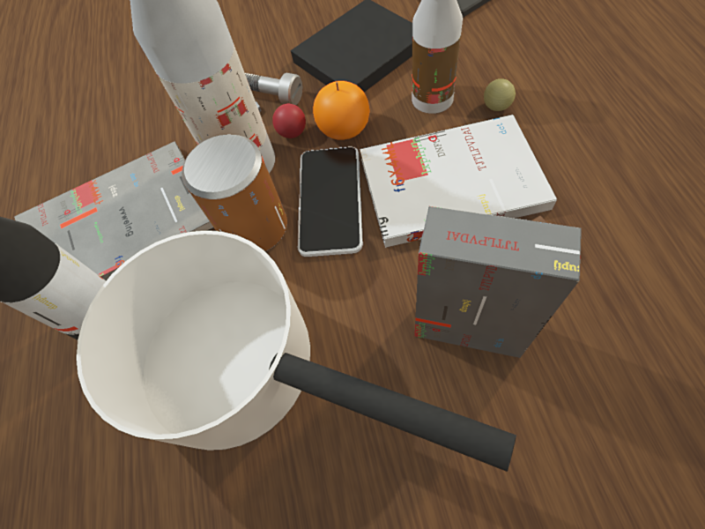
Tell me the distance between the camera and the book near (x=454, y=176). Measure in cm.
49cm
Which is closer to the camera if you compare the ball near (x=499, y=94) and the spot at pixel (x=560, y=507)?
the spot at pixel (x=560, y=507)
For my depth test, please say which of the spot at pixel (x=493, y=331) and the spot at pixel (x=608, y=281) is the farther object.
the spot at pixel (x=608, y=281)
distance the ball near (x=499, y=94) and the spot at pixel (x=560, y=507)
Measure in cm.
42cm
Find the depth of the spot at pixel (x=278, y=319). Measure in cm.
45cm
